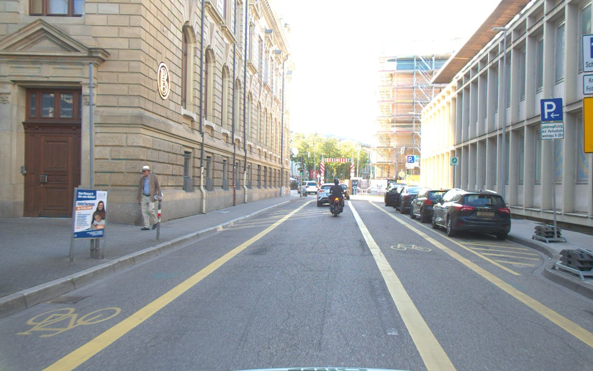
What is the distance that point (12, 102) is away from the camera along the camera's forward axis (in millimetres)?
15366

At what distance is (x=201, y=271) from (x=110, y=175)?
27.1ft

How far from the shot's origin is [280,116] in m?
52.7

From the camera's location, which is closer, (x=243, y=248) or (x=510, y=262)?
(x=510, y=262)

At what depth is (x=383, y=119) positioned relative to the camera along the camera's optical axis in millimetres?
70224

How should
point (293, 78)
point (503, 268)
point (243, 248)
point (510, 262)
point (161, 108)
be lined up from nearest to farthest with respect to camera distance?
point (503, 268), point (510, 262), point (243, 248), point (161, 108), point (293, 78)

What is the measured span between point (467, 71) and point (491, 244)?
21.3 meters

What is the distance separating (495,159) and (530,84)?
6.28m

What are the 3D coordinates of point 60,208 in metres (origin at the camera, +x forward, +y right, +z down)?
(15.95, -7.69, 0.79)

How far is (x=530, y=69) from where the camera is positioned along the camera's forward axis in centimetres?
2177

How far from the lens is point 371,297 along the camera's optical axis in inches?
264

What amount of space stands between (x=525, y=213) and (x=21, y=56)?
20.0 meters

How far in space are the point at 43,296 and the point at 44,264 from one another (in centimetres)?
149

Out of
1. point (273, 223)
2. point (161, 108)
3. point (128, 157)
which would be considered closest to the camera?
point (128, 157)

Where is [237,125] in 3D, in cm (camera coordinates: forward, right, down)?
(3212, -412, -348)

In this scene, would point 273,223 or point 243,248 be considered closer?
point 243,248

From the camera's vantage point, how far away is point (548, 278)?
882 centimetres

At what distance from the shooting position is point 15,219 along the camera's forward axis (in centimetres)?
1431

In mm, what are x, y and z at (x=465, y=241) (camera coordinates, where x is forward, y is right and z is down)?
(14198, 4667, 1599)

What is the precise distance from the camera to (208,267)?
8981 millimetres

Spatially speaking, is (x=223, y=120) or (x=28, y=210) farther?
(x=223, y=120)

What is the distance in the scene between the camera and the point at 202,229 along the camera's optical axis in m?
15.3

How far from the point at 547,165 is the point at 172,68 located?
1501 cm
